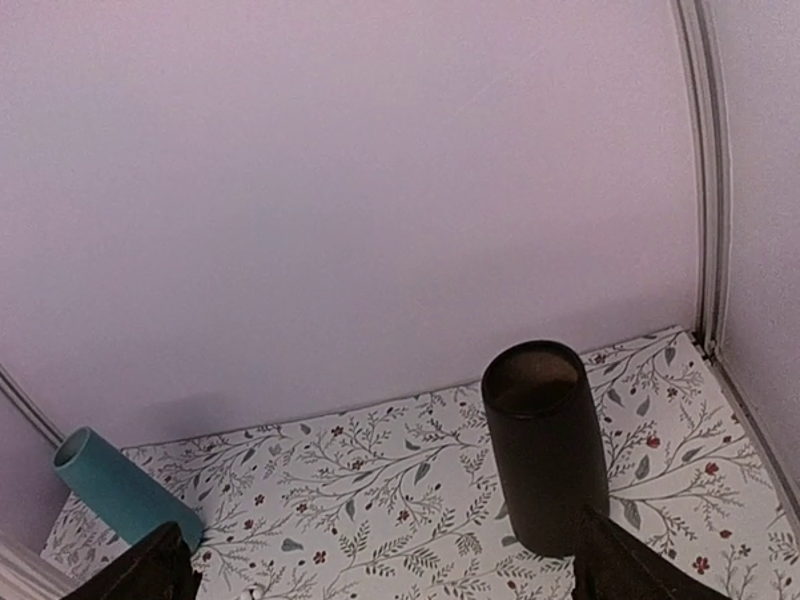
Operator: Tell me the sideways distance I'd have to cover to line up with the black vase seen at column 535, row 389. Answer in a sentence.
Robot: The left/right displacement of the black vase relative to the tool tip is 11.3 cm right.
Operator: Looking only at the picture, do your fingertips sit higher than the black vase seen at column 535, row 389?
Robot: No.
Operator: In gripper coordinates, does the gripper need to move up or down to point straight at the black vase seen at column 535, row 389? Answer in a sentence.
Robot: For pointing at the black vase seen at column 535, row 389, the required vertical shift in the tool frame is down.
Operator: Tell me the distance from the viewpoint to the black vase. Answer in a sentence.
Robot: The range from the camera to the black vase is 30.6 cm.
